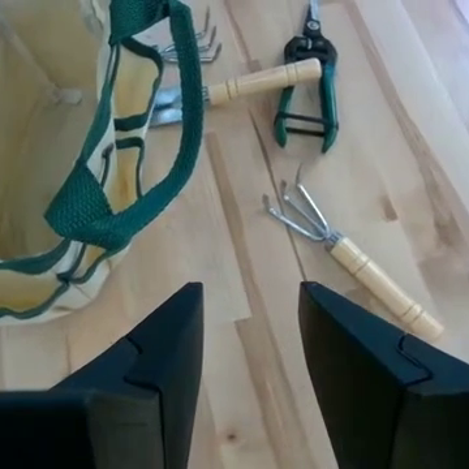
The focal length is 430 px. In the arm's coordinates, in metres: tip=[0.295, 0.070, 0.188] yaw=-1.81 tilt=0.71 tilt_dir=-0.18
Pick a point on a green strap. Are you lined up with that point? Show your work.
Green strap: pixel (81, 216)
Where the gripper would land if lowered straight down: (250, 356)
Offset right in the image ~ -0.067 m
Offset up in the image ~ 0.042 m
Image right, in the arm's axes = (cos(yaw), sin(yaw)) = (cos(-1.81), sin(-1.81)) = (-0.237, -0.972)
Image up, in the arm's axes = (-sin(yaw), cos(yaw)) = (0.972, -0.237)
Move = offset right * image right + offset up * image up = -0.067 * (-0.237, -0.972) + 0.042 * (0.972, -0.237) = (0.057, 0.055) m
Goal = tip + move = (0.295, 0.070) + (0.057, 0.055) = (0.352, 0.125) m
Distance to move = sqrt(0.057**2 + 0.055**2) = 0.079 m
Lined up (within 0.02 m)? 0.079 >= 0.02, so no
